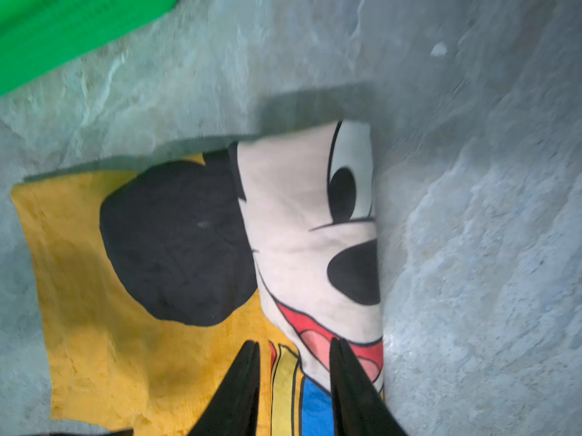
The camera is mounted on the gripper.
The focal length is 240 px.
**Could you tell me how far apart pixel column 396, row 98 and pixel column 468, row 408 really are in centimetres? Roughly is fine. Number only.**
22

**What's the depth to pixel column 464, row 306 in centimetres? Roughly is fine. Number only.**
17

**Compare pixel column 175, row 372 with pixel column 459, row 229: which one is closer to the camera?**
pixel column 459, row 229

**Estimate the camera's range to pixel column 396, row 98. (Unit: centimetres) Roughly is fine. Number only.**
17

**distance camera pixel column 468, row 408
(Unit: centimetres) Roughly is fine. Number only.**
18

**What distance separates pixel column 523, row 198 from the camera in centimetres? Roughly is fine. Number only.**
16

